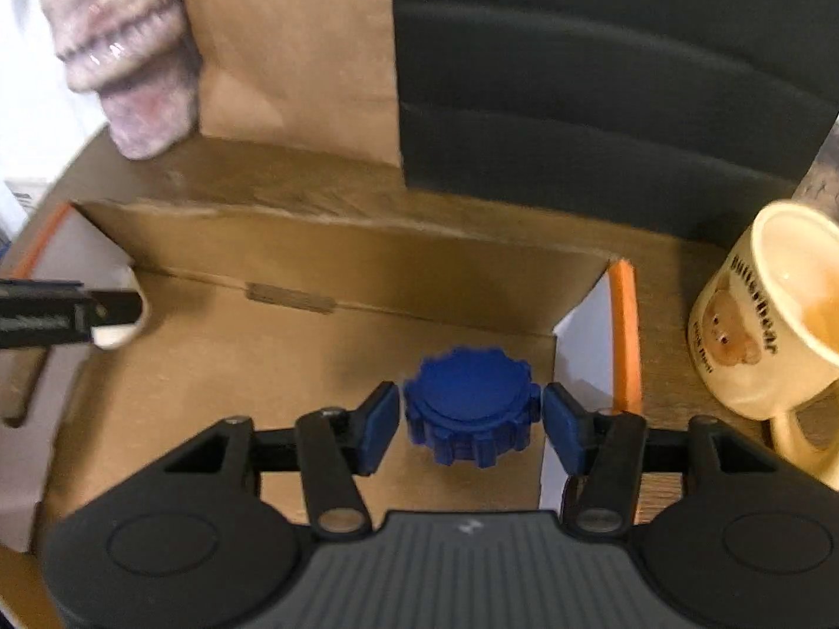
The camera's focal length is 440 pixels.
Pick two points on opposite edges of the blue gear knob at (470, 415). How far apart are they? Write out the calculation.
Physical size ≈ 3.9 cm
Opposite edges: (469, 462), (473, 347)
Apparent size = √((473 - 469)² + (462 - 347)²) = 115 px
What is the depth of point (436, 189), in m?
0.286
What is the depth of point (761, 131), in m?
0.193
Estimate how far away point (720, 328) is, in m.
0.191
